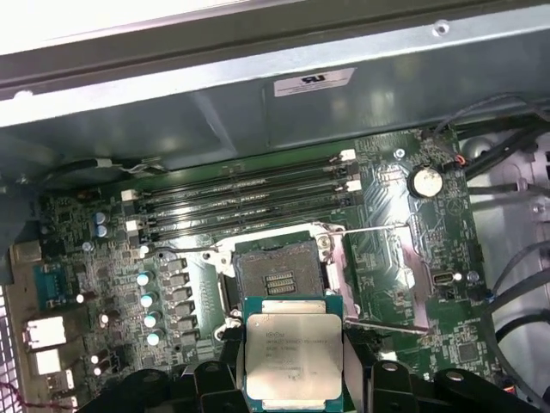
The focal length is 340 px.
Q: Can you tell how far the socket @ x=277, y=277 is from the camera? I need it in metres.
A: Approx. 0.237m.
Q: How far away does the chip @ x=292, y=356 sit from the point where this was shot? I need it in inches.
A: Approx. 5.7in.
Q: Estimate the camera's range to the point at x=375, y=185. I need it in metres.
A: Approx. 0.241m.
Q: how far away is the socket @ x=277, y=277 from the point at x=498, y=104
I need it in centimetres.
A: Approx. 18.9cm.
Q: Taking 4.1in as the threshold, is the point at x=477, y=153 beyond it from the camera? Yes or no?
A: Yes.
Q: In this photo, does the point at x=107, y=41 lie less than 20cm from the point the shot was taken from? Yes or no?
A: Yes.
